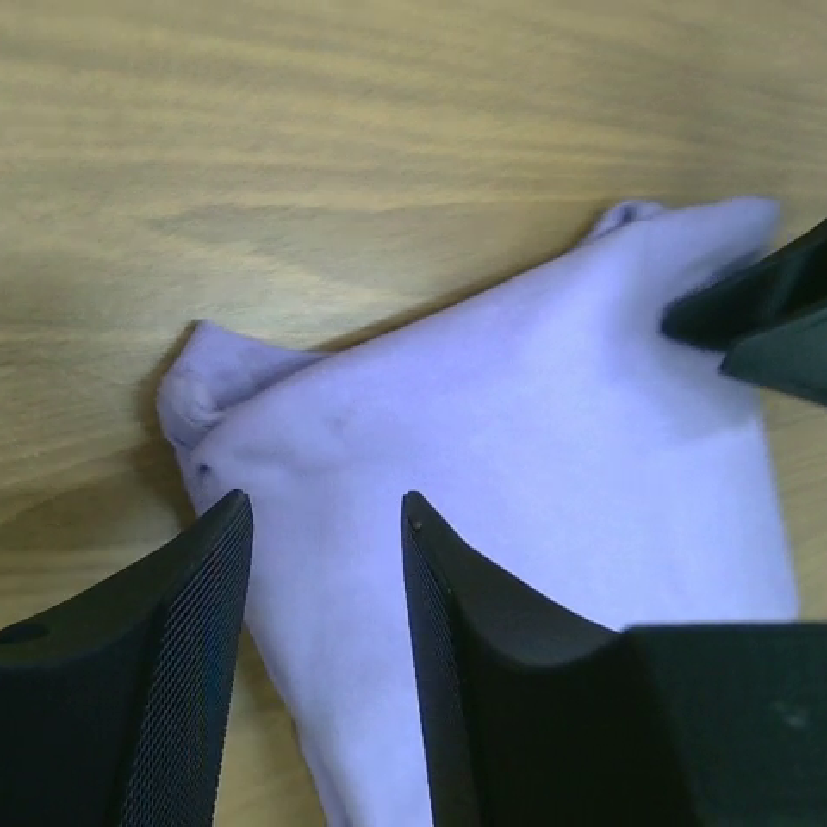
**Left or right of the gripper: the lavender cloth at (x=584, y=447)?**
Right

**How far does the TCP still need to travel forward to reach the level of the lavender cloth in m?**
Roughly 0.072 m

